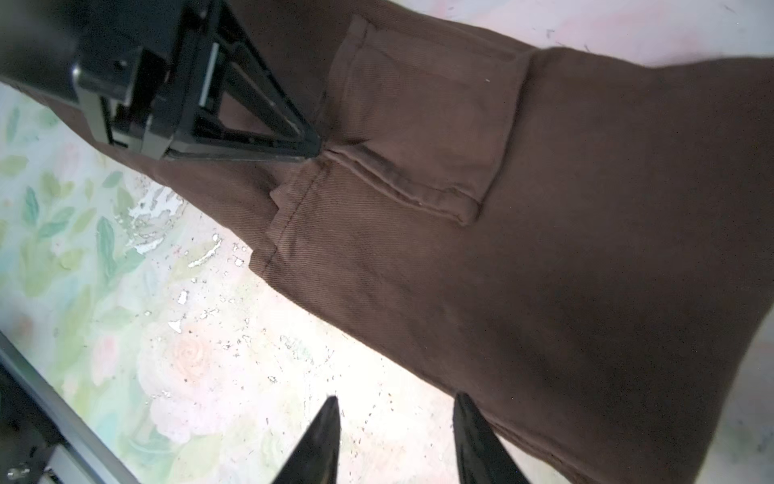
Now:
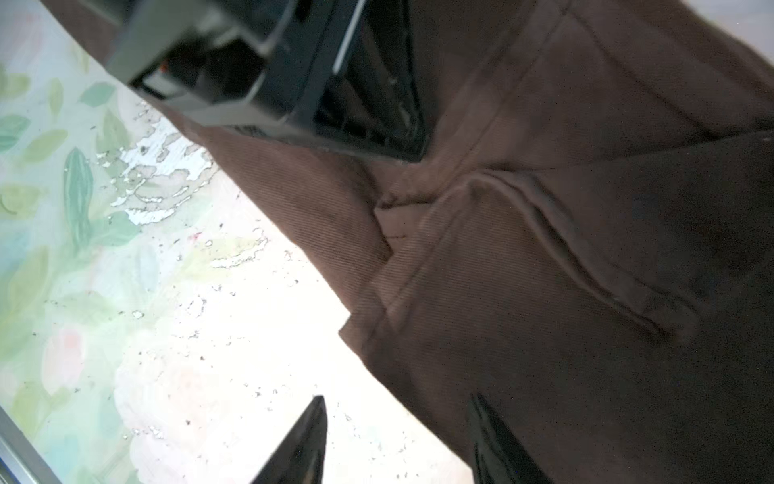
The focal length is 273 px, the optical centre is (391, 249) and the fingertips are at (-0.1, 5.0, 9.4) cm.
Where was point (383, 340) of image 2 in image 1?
[277, 265]
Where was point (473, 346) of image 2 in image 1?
[340, 258]
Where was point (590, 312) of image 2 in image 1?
[413, 219]
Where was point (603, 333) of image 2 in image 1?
[426, 228]
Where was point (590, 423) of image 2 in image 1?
[430, 290]
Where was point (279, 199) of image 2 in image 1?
[208, 199]
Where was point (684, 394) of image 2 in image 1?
[488, 252]
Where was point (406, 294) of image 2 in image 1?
[287, 234]
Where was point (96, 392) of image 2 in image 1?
[125, 375]
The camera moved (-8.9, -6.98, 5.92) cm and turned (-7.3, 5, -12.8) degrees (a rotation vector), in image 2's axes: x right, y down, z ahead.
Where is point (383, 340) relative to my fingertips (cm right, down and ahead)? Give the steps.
Same point in image 1: (277, 265)
Lens distortion: small
Without the rotation = (277, 265) rotated by (7.3, -5, 12.8) degrees = (250, 201)
Disparity in y = 201 − 340 = -139 px
Pixels from centre = 201 − 249 = -48 px
Depth = (focal length × move down − pixels from centre × move ahead) ÷ disparity = (273 × (-6.98) − (-48) × 5.92) ÷ (-139) = (-1905.54 − (-284.16)) ÷ (-139) = -1621.38 ÷ (-139) = 11.7 cm
Right of the camera ≈ -0.3 cm
Down from the camera ≈ 3.6 cm
Offset = (right, down, depth) − fingertips = (-0.3, 3.6, 11.7) − (-0.1, 5.0, 9.4) = (-0.2, -1.4, 2.3) cm
Is that point where the fingertips would close? no
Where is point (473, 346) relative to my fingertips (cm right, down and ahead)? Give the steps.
Same point in image 1: (340, 258)
Lens distortion: small
Without the rotation = (340, 258) rotated by (7.3, -5, 12.8) degrees = (318, 209)
Disparity in x = 318 − 473 = -155 px
Pixels from centre = 318 − 391 = -73 px
Depth = (focal length × move right − pixels from centre × move ahead) ÷ disparity = (273 × (-8.9) − (-73) × 5.92) ÷ (-155) = (-2429.7 − (-432.16)) ÷ (-155) = -1997.54 ÷ (-155) = 12.9 cm
Right of the camera ≈ 3.8 cm
Down from the camera ≈ 4.3 cm
Offset = (right, down, depth) − fingertips = (3.8, 4.3, 12.9) − (-0.1, 5.0, 9.4) = (3.9, -0.7, 3.5) cm
Is that point where the fingertips would close? no
